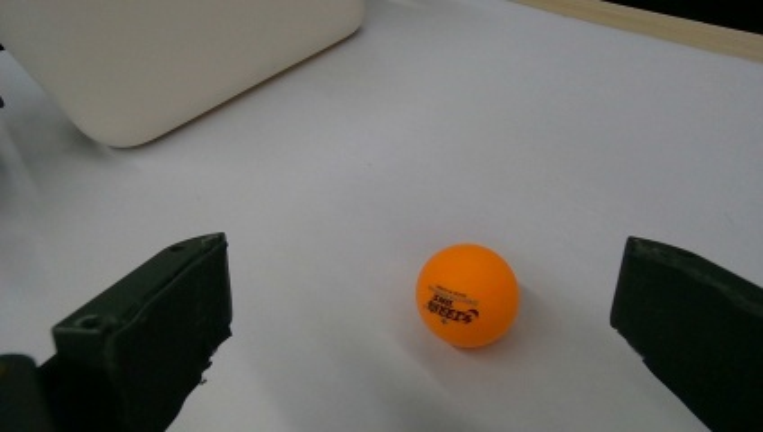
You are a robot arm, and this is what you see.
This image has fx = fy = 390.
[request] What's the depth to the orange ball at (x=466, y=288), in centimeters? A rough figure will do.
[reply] 14
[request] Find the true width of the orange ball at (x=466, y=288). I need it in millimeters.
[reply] 38
